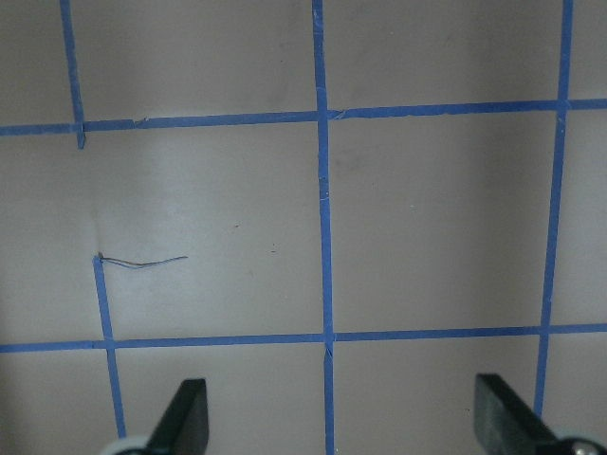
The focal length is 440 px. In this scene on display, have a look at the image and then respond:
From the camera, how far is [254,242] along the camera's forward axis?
0.470 metres

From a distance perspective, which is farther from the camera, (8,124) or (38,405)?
(38,405)

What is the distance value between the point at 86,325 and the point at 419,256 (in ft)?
1.229

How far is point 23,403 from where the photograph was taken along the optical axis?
20.19 inches

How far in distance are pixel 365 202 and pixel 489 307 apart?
0.181m

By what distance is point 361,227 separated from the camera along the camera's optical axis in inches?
18.31

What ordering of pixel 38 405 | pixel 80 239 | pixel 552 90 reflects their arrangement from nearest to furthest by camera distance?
pixel 552 90
pixel 80 239
pixel 38 405

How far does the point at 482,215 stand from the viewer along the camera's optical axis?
1.512ft

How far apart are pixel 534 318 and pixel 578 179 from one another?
15.5 cm

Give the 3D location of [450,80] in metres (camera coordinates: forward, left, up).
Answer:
(0.433, -0.143, 0.145)

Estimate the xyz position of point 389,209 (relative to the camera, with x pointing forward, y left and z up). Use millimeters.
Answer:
(461, -87, 18)

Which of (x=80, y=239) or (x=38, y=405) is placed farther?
(x=38, y=405)

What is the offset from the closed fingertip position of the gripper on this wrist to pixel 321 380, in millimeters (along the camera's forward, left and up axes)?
(342, -7, -117)

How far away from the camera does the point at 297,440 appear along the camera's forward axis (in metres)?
0.519

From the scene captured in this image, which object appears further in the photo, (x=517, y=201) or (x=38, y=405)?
(x=38, y=405)

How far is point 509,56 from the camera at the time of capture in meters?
0.428

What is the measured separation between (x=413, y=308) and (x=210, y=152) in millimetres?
274

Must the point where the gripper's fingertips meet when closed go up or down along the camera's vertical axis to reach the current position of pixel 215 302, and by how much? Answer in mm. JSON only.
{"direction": "down", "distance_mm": 25}

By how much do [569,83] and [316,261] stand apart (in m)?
0.308

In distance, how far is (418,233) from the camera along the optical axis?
466mm

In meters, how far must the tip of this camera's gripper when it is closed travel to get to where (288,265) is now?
0.317

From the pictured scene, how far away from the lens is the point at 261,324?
48.9 cm

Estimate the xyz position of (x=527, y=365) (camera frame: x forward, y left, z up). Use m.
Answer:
(0.495, -0.250, -0.155)

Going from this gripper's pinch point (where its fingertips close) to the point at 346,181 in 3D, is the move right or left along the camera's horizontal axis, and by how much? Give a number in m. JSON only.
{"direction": "right", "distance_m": 0.031}

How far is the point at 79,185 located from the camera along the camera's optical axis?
45.9cm

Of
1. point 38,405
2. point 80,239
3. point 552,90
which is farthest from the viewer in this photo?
point 38,405

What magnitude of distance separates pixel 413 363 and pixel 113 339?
0.339 m
